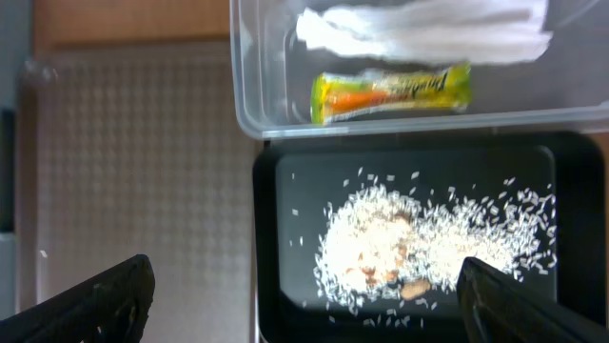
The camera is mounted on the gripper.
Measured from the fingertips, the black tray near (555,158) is eleven inches away.
